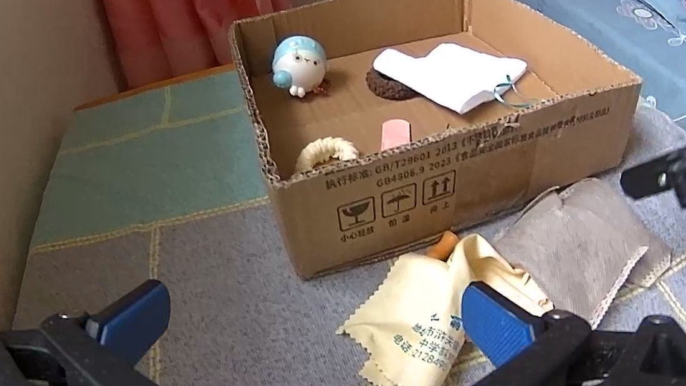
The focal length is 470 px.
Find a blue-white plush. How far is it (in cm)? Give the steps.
Position in the image: (300, 66)
Edge pixels: (271, 66), (327, 66)
Size in the image = 327 - 271 = 56 px
Actual size ≈ 4.7 cm
Distance = focal length × actual size / size in the image = 470 × 4.7 / 56 = 39.4 cm
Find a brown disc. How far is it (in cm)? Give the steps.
Position in the image: (387, 85)
Edge pixels: (365, 75), (407, 100)
Size in the image = √((407 - 365)² + (100 - 75)²) = 49 px
Actual size ≈ 4.1 cm
Distance = focal length × actual size / size in the image = 470 × 4.1 / 49 = 39.3 cm
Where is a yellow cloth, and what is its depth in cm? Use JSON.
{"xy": [421, 318], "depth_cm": 21.4}
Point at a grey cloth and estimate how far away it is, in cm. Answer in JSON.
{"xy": [577, 250], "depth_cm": 22.6}
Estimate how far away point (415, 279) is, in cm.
23.6
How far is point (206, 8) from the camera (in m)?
0.734
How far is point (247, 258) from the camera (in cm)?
28.5
